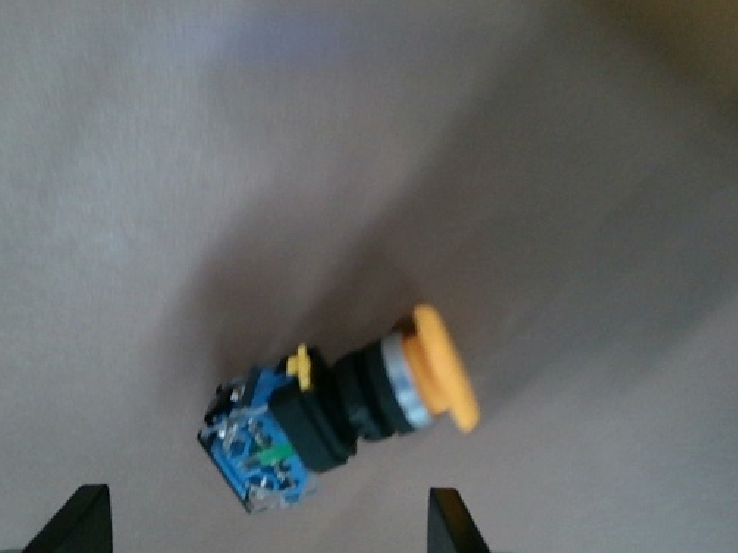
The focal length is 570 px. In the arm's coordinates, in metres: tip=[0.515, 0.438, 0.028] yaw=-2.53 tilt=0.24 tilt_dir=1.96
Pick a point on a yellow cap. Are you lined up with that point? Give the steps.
Yellow cap: at (432, 355)
Spot straight below the gripper: (278, 484)
Error right in the picture ~ 0.043 m
Error up in the picture ~ 0.044 m
Picture right, in the arm's axes = (cos(yaw), sin(yaw)) = (cos(-2.53), sin(-2.53)) = (-0.819, -0.574)
Picture up, in the arm's axes = (-sin(yaw), cos(yaw)) = (0.574, -0.819)
Move = error right * picture right + error up * picture up = 0.043 * (-0.819, -0.574) + 0.044 * (0.574, -0.819) = (-0.010, -0.061) m
New position = tip + move = (0.515, 0.438) + (-0.010, -0.061) = (0.505, 0.377) m
Length of the move = sqrt((-0.010)**2 + (-0.061)**2) = 0.062 m
Lined up (within 0.02 m)? 0.062 >= 0.02, so no
